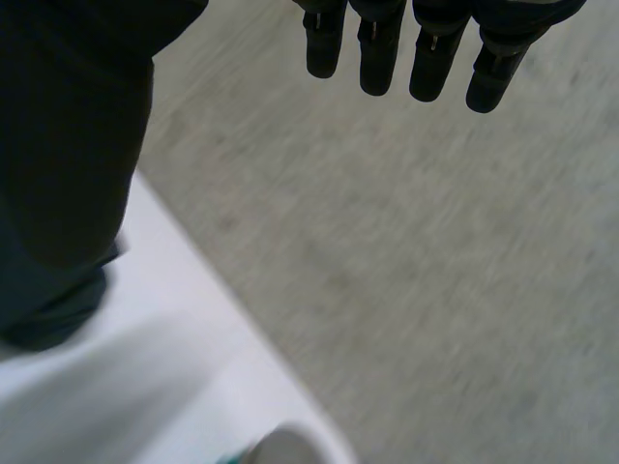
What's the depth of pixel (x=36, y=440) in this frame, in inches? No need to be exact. ~10 inches
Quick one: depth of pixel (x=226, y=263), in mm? ~634 millimetres
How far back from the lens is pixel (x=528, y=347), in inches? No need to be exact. ~22 inches
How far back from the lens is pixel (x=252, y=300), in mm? ~631 millimetres
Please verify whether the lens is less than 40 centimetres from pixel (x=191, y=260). no
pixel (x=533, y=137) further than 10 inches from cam yes
